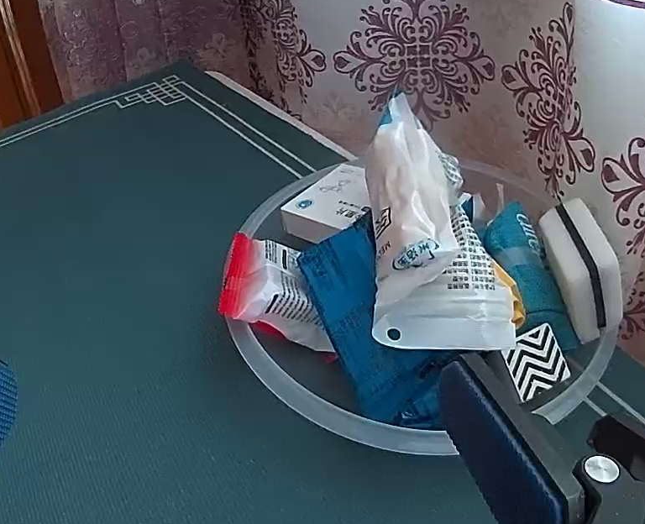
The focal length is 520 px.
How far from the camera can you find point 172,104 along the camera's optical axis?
524mm

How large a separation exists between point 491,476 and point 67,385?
249mm

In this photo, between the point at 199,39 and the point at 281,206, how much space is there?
0.371 metres

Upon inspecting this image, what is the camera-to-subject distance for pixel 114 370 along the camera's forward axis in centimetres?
27.4

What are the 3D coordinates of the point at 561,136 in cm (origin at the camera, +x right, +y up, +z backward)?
(15.8, 7.6, -30.4)

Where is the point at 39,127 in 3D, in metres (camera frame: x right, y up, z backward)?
(-0.314, 0.148, -0.502)

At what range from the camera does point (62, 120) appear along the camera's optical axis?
20.15 inches

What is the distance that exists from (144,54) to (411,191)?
0.475 metres

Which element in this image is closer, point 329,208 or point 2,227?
point 329,208

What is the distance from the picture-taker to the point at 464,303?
0.215 metres

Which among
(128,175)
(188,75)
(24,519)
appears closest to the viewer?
(24,519)

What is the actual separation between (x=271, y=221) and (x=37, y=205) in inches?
8.74

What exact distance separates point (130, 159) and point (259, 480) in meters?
0.328

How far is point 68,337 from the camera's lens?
0.291 metres

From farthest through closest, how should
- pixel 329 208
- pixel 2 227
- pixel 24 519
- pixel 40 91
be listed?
pixel 40 91 > pixel 2 227 > pixel 329 208 > pixel 24 519

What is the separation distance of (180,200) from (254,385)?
7.37 inches

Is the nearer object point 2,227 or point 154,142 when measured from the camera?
point 2,227

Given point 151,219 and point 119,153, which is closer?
point 151,219

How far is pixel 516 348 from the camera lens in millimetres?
233

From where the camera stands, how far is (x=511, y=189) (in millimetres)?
341

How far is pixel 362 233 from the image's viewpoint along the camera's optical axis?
259mm

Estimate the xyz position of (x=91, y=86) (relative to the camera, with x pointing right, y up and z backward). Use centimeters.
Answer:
(-27.6, 21.1, -55.3)

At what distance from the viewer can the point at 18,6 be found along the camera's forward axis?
71.2cm
